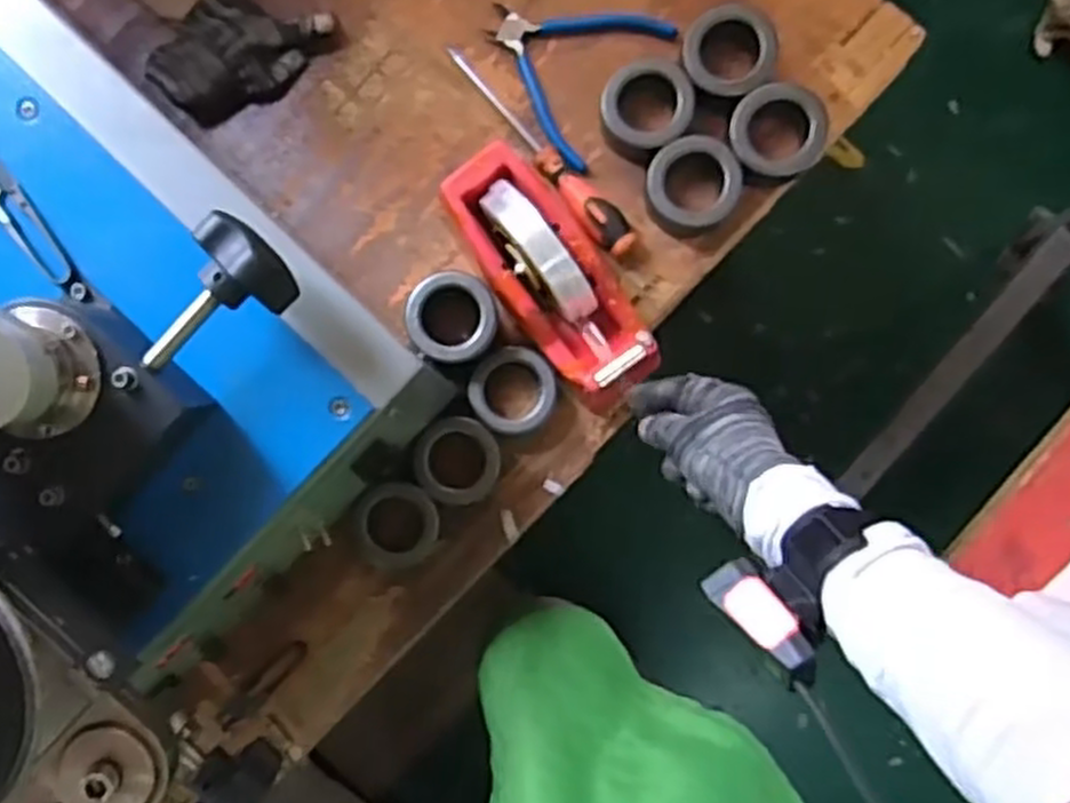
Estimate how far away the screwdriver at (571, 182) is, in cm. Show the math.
Opposite edges: (456, 49), (626, 259)
Real span across the view ≈ 21.4 cm
Span in pixels = √((626 − 456)² + (259 − 49)²) = 270 px
Focal length ≈ 880 px
Depth = focal length × real span ÷ span in pixels = 880 × 21.4 ÷ 270 = 69.7 cm
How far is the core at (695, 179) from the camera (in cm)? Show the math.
Opposite edges: (695, 134), (695, 237)
Real span across the view ≈ 8.0 cm
Span in pixels = 237 − 134 = 103 px
Depth = focal length × real span ÷ span in pixels = 880 × 8.0 ÷ 103 = 68.3 cm
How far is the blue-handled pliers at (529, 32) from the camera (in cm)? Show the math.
Opposite edges: (492, 37), (679, 37)
Real span across the view ≈ 15.1 cm
Span in pixels = 679 − 492 = 187 px
Depth = focal length × real span ÷ span in pixels = 880 × 15.1 ÷ 187 = 71.1 cm
